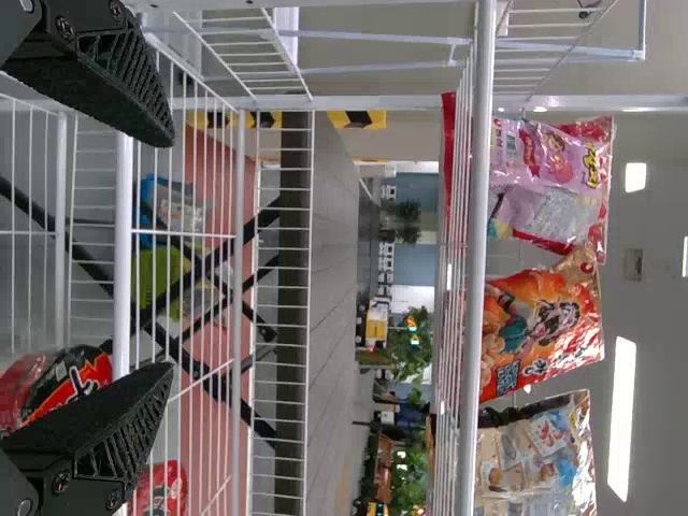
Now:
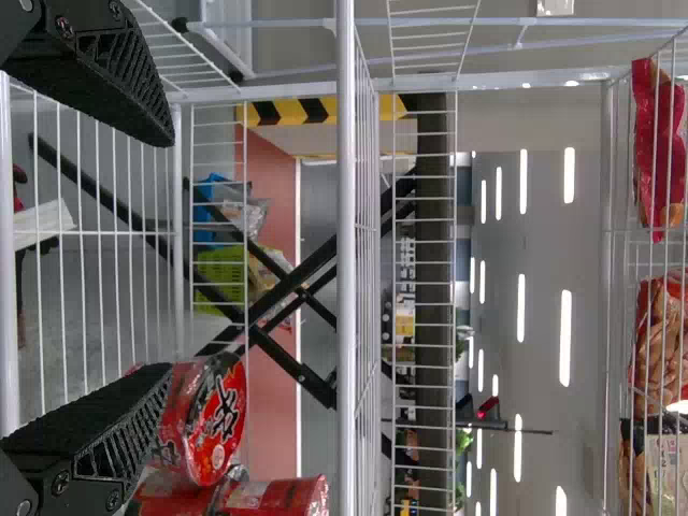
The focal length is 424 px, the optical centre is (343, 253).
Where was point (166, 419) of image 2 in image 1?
hidden
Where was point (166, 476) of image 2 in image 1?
hidden
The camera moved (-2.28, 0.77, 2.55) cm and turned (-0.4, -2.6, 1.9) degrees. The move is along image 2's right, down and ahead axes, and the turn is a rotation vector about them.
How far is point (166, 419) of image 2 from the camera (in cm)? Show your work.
Match in image 1: hidden, so can't triangulate
Estimated depth: about 40.9 cm
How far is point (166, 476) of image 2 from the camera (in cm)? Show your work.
Match in image 1: hidden, so can't triangulate
Estimated depth: about 46.2 cm
